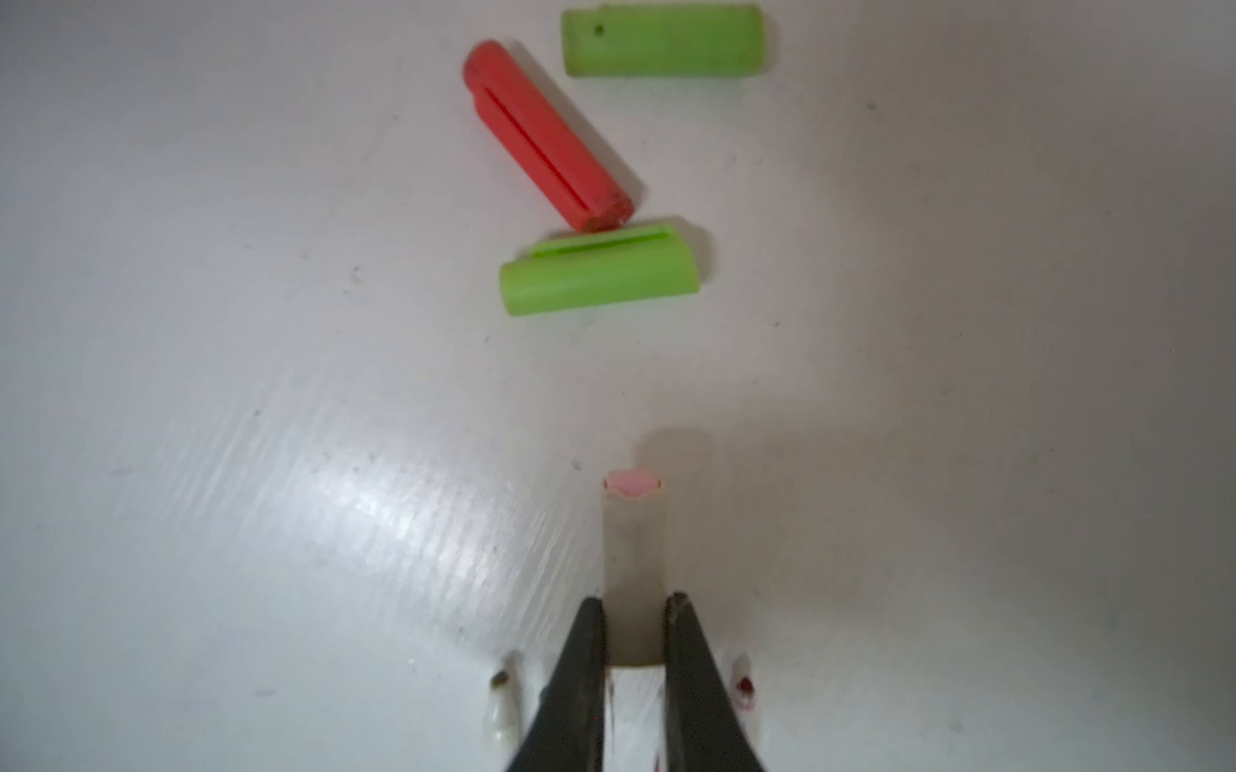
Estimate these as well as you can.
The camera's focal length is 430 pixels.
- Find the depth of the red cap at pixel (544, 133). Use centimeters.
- Around 8.6 cm.
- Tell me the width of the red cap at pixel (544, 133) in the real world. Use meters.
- Around 0.012 m.
